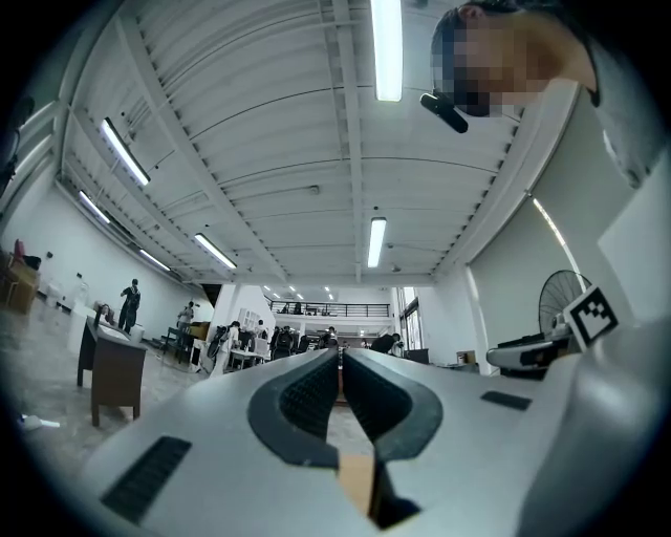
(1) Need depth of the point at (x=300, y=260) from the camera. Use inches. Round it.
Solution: Depth: 135 inches.
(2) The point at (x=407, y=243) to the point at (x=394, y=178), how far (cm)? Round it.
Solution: Best guess: 135 centimeters.
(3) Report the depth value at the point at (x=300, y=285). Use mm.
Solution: 4064 millimeters or so.
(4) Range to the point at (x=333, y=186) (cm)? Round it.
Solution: It's about 184 centimeters away.
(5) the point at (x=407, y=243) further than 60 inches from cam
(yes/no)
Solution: yes
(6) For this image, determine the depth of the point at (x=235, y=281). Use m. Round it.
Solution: I'd say 4.24 meters.
